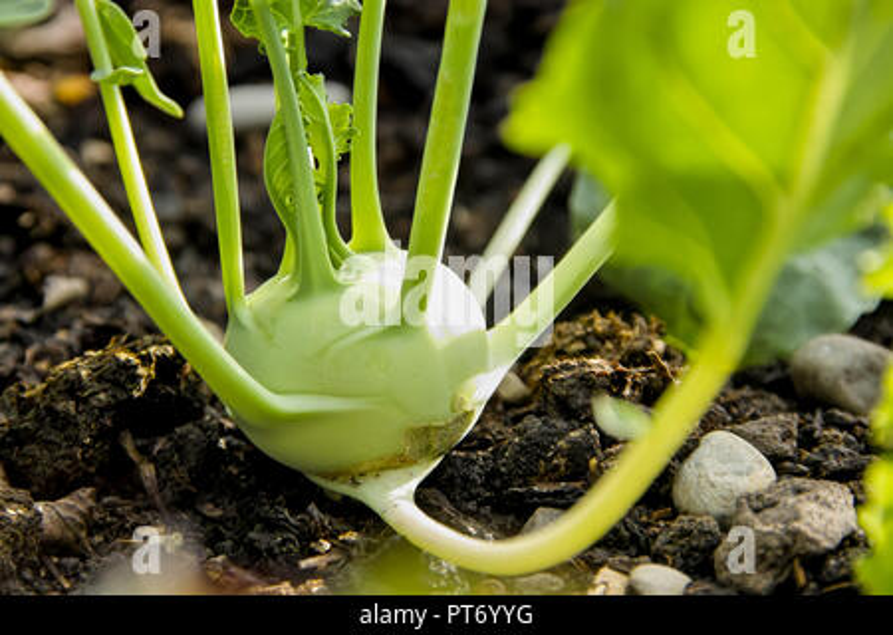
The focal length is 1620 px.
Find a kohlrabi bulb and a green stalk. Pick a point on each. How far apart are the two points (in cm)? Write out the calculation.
Kohlrabi bulb: at (366, 364), depth ~ 44.5 cm
Green stalk: at (328, 173), depth ~ 45.8 cm
Difference in the image plane ~ 5.5 cm
Depth difference = 45.8 - 44.5 = 1.3 cm
Straight-line distance = sqrt(difference in the image plane**2 + depth difference**2) = sqrt(5.5**2 + 1.3**2) = 5.7 cm
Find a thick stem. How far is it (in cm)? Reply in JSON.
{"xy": [630, 461], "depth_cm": 36.3}
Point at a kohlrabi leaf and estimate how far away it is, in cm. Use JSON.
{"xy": [788, 304], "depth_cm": 61.3}
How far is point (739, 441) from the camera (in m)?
0.476
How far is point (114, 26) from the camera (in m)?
0.472
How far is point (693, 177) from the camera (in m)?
0.345
